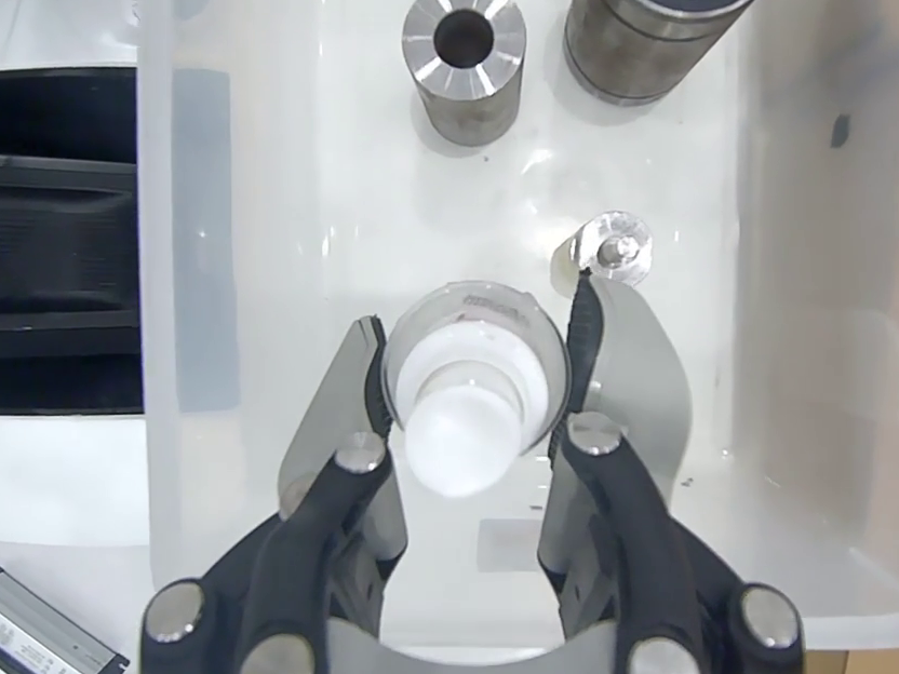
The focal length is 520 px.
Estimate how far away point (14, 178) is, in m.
0.484
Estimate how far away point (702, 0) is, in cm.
13.4
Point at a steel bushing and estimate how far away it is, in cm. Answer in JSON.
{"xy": [466, 55], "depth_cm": 16.3}
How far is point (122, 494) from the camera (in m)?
0.453
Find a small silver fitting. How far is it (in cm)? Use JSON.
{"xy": [615, 248], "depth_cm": 16.3}
